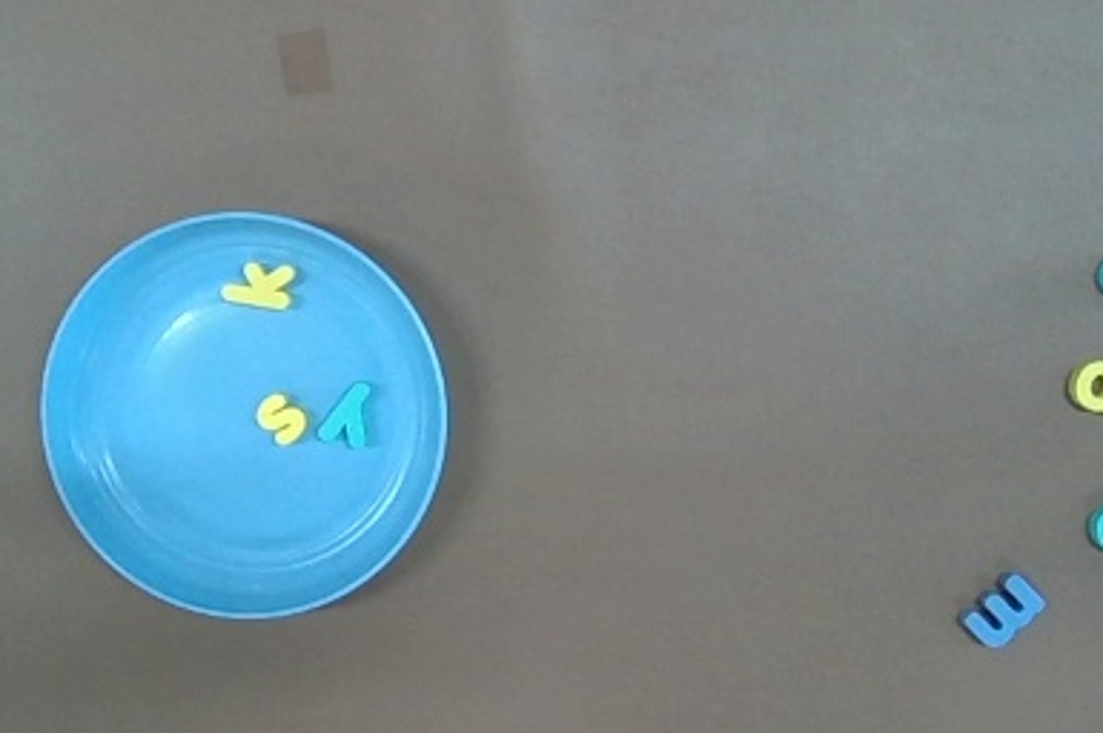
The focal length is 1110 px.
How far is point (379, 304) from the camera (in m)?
0.540
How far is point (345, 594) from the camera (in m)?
0.541
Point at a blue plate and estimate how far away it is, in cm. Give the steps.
Location: (233, 522)
Endpoints: (244, 213), (244, 617)
Size in the image = 617 − 213 = 404 px
Physical size ≈ 19.9 cm
Distance from the camera = focal length × physical size ÷ size in the image = 1110 × 19.9 ÷ 404 = 54.7 cm
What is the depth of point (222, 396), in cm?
55.7
